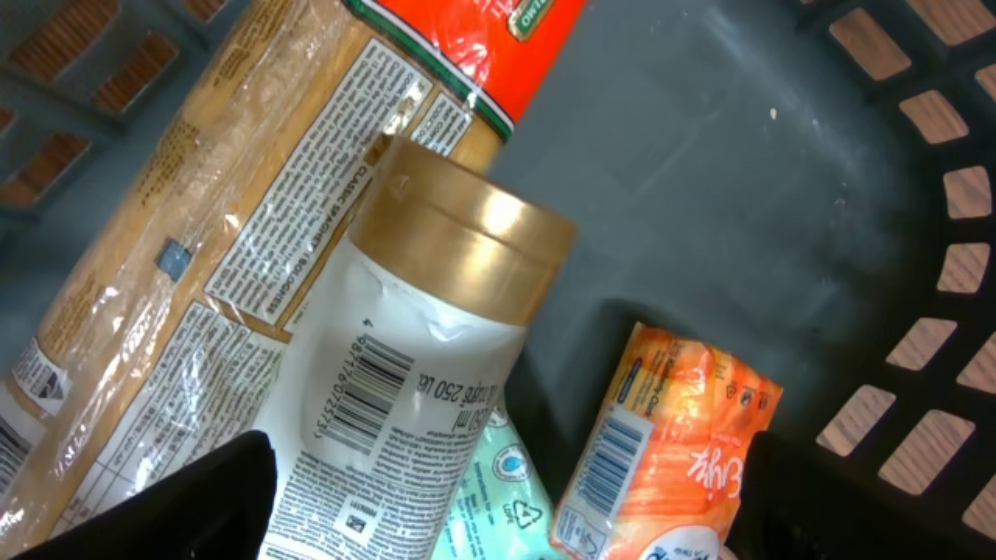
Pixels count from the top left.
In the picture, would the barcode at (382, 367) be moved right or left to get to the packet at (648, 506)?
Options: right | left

right

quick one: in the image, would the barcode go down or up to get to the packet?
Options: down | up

down

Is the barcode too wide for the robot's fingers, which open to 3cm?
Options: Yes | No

No

